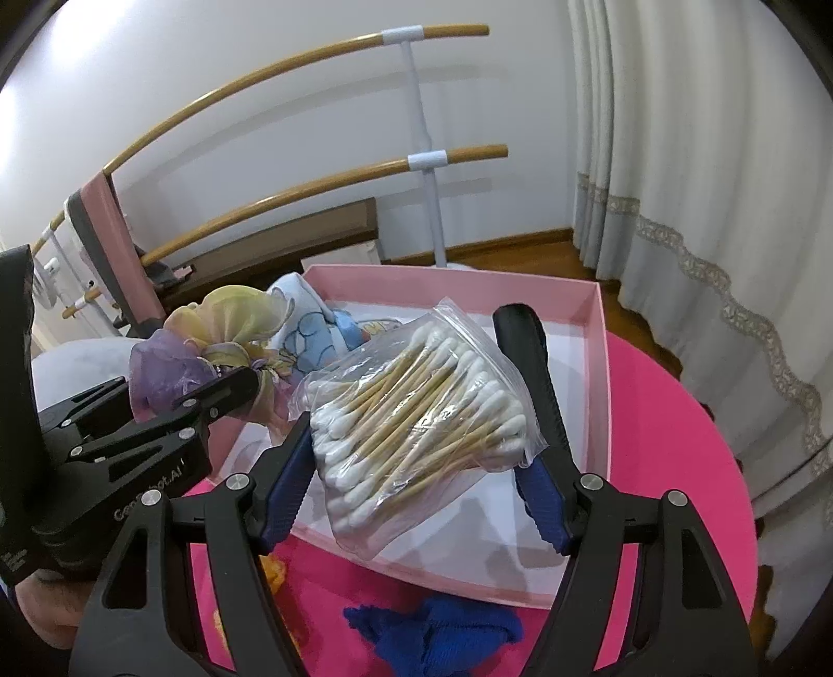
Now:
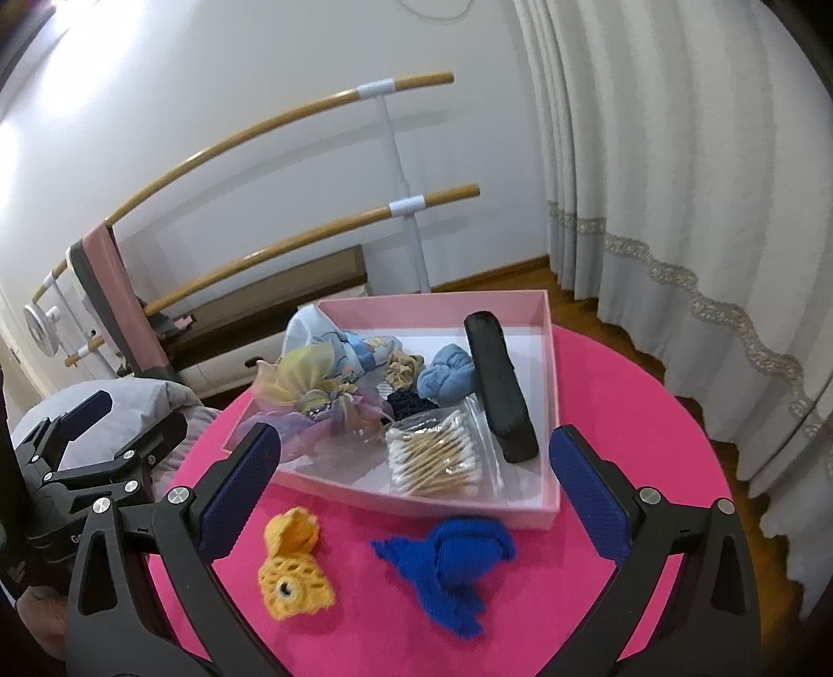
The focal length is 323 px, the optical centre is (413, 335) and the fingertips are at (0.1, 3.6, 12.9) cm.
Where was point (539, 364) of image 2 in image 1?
[579, 379]
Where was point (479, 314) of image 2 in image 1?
[514, 308]
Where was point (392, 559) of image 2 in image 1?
[370, 639]
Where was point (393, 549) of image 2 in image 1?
[371, 626]
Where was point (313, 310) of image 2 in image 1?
[296, 282]
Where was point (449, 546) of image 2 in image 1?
[442, 637]
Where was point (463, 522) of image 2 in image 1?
[463, 608]
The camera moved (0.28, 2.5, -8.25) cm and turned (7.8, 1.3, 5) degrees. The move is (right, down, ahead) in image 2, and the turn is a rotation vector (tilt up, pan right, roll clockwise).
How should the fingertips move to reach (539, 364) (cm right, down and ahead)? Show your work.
In image 1: (579, 379)
Lens distortion: large, but it has little effect on this depth
With the camera's turn undone = (579, 379) rotated by (-7.8, -1.3, -5) degrees = (579, 409)
Parallax in y = 409 − 364 = 45 px
Pixels from centre = 409 − 335 = 74 px
Depth = (focal length × move down − pixels from centre × move ahead) / parallax = (323 × 2.5 − 74 × (-8.25)) / 45 = (807.5 − (-610.5)) / 45 = 1418 / 45 = 31.5 cm
Right of the camera ≈ 13.1 cm
Down from the camera ≈ 3.1 cm
Offset = (right, down, depth) − fingertips = (13.1, 3.1, 31.5) − (0.1, 3.6, 12.9) = (13.0, -0.5, 18.6) cm
Would the fingertips close on that exact spot? no
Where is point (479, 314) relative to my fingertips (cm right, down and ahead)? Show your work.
In image 1: (514, 308)
Lens distortion: small
With the camera's turn undone = (514, 308) rotated by (-7.8, -1.3, -5) degrees = (505, 344)
Parallax in y = 344 − 314 = 30 px
Pixels from centre = 344 − 335 = 9 px
Depth = (focal length × move down − pixels from centre × move ahead) / parallax = (323 × 2.5 − 9 × (-8.25)) / 30 = (807.5 − (-74.25)) / 30 = 881.75 / 30 = 29.4 cm
Right of the camera ≈ 6.2 cm
Down from the camera ≈ -1.9 cm
Offset = (right, down, depth) − fingertips = (6.2, -1.9, 29.4) − (0.1, 3.6, 12.9) = (6.1, -5.5, 16.5) cm
Would the fingertips close on that exact spot? no
